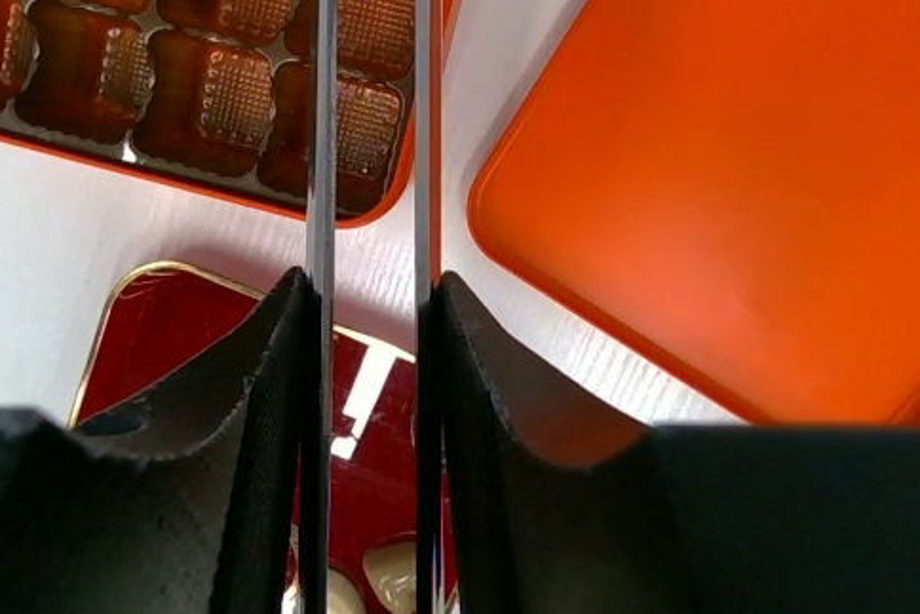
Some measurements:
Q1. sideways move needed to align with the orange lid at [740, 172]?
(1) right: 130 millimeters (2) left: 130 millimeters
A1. (1) right: 130 millimeters

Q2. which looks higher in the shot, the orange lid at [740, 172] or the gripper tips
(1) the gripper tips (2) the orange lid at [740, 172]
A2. (2) the orange lid at [740, 172]

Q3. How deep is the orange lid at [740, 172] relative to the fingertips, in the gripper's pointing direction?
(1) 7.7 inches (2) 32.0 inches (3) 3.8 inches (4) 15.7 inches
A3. (3) 3.8 inches

